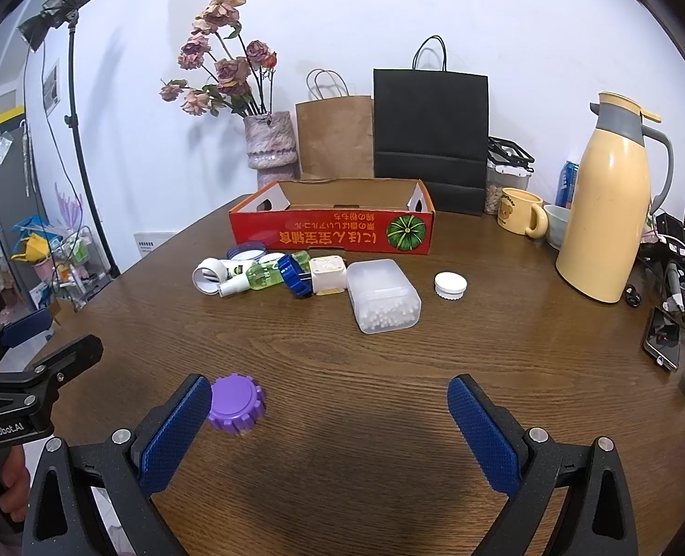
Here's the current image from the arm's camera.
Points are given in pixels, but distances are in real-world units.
[request] Could you work out the distance between pixel x=498, y=114 and pixel x=540, y=147?
[reply] ~13.9 centimetres
[request] Guess how far pixel x=498, y=114 is from the lens.
[reply] ~53.6 centimetres
[request] For this image, determine the depth of pixel x=207, y=362.
[reply] ~25.5 centimetres
[request] depth of pixel x=540, y=147
[reply] ~53.9 centimetres
[request] what depth is pixel x=160, y=140 at
[reply] ~81.4 centimetres
[request] Please estimate how far pixel x=160, y=140 lies from pixel x=207, y=362.
[reply] ~99.1 centimetres
